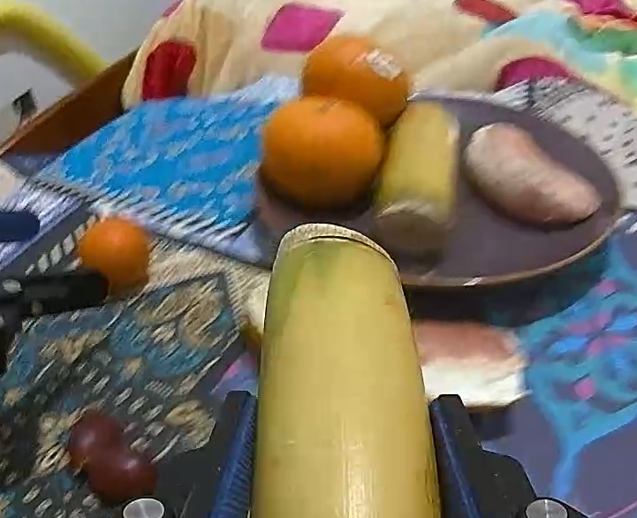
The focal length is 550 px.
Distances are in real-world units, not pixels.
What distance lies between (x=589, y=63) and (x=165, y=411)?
0.536 m

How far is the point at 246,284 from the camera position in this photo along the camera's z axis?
254 mm

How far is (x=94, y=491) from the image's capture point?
0.554 feet

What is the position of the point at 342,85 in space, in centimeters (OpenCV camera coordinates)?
(1.3, -9.7, 29.5)

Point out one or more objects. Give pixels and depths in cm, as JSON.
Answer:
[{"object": "plate", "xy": [567, 245], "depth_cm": 23.1}]

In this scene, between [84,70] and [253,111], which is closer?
[253,111]

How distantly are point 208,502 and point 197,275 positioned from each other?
189 mm

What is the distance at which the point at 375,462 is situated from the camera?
92 mm

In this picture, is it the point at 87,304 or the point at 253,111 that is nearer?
the point at 87,304

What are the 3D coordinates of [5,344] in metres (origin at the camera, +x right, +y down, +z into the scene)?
(-0.098, 0.026, 0.150)

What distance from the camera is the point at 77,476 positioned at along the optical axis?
178mm

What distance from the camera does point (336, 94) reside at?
11.73 inches

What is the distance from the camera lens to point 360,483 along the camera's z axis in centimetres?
8.9

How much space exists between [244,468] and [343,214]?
0.193m

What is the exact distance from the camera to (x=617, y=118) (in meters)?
0.417

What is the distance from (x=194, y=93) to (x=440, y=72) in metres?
0.354

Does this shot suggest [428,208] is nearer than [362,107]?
Yes

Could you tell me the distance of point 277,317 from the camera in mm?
126
